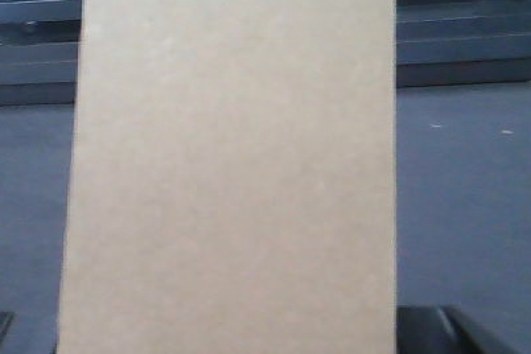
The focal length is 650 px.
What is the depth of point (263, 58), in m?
0.10
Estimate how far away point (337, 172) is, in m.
0.10
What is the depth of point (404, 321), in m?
0.10
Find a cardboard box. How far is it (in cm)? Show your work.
Position in the image: (226, 209)
Opposite edges: (69, 195), (395, 195)
Size in pixels = 395 - 69 = 326 px
True size: about 4.8 cm
Depth = focal length * true size / size in pixels = 650 * 4.8 / 326 = 9.6 cm
